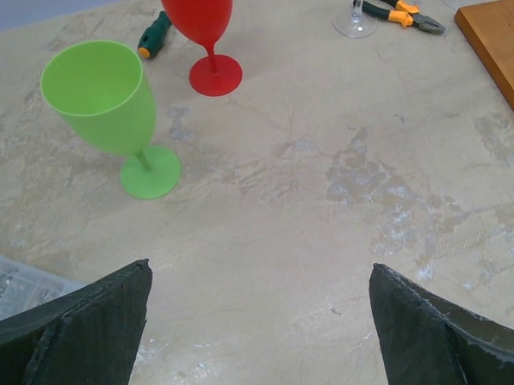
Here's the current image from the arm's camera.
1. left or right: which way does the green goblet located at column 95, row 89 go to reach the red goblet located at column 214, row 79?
Right.
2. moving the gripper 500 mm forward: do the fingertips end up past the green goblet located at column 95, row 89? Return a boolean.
True
